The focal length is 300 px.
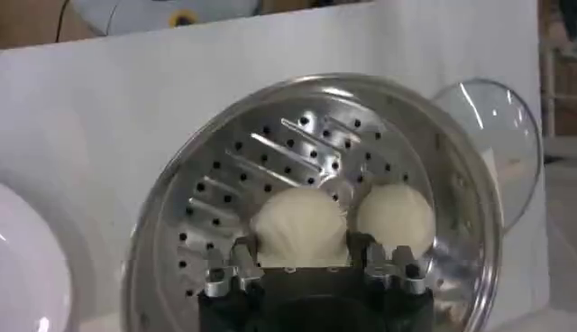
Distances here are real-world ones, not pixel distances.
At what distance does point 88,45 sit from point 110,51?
2.4 centimetres

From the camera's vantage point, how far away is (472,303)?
0.257 meters

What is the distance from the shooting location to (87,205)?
367mm

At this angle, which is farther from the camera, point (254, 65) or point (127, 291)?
point (254, 65)

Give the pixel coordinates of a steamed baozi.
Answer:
[300,224]

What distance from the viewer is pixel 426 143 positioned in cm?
26.8

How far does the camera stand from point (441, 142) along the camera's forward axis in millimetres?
248

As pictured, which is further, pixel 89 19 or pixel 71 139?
pixel 89 19

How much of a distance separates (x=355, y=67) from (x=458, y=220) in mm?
267

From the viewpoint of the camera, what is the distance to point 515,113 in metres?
0.515

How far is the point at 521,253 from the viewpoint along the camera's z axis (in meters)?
0.546

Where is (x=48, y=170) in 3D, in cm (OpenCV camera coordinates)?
(-29.4, 0.1, 35.2)

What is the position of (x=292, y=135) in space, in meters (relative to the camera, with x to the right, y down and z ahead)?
(0.002, -0.031, 0.266)

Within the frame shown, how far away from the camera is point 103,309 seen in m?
0.383

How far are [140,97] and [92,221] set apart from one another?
0.168 metres

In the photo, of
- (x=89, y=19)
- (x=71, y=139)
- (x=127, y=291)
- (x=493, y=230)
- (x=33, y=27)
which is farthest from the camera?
(x=33, y=27)

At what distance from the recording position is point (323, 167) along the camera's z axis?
27.7cm

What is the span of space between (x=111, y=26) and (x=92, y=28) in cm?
6.9
